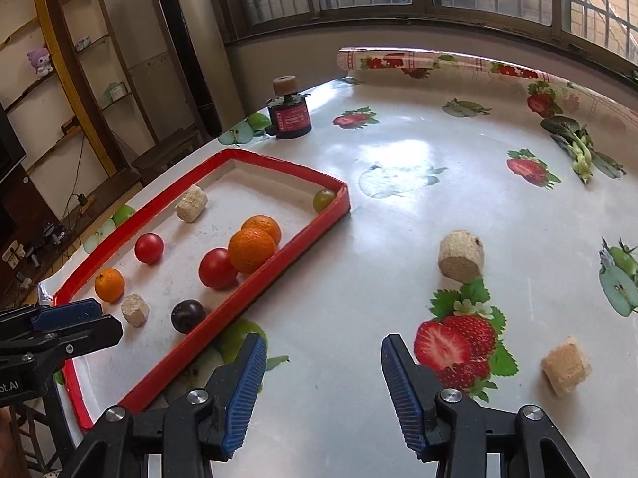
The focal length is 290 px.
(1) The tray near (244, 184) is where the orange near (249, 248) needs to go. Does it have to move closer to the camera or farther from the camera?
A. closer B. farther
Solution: B.
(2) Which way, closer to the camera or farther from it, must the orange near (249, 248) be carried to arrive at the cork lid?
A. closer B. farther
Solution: B.
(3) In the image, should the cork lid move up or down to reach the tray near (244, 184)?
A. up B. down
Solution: B.
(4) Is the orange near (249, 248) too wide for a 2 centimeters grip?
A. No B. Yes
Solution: B.
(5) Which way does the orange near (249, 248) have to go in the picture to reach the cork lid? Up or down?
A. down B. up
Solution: B.
